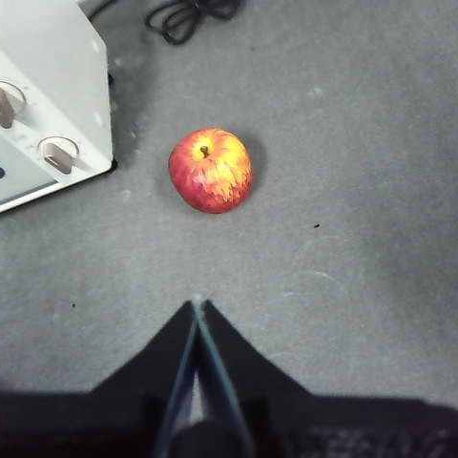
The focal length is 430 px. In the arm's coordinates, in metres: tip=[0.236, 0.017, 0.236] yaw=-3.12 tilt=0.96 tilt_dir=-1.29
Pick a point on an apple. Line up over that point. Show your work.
Apple: at (209, 162)
Where the gripper would land: (301, 412)
Offset right in the picture ≈ -0.046 m
Offset up in the picture ≈ 0.189 m
Picture right, in the arm's axes = (cos(yaw), sin(yaw)) = (cos(-3.12), sin(-3.12)) = (-1.000, -0.022)
Picture up, in the arm's axes = (-sin(yaw), cos(yaw)) = (0.022, -1.000)
Move = offset right × picture right + offset up × picture up = -0.046 × (-1.000, -0.022) + 0.189 × (0.022, -1.000) = (0.050, -0.188) m
Goal = tip + move = (0.236, 0.017) + (0.050, -0.188) = (0.286, -0.171) m
Distance to move = √(0.050² + (-0.188)²) = 0.195 m
Lined up before moving (within 0.02 m)? 0.195 ≥ 0.02, so no
